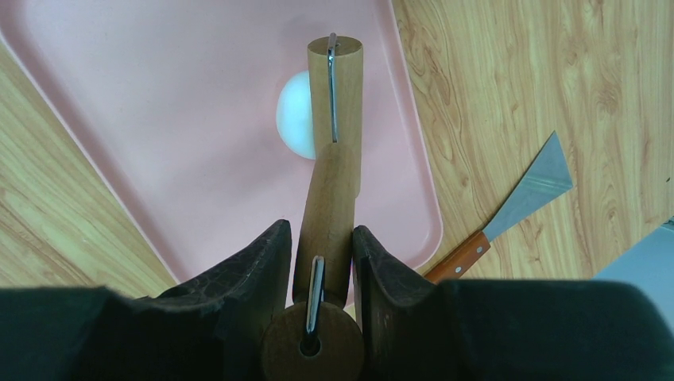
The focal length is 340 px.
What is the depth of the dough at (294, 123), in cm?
23.3
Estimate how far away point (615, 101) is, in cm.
36.6
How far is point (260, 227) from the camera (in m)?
0.27
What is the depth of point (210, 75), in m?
0.22
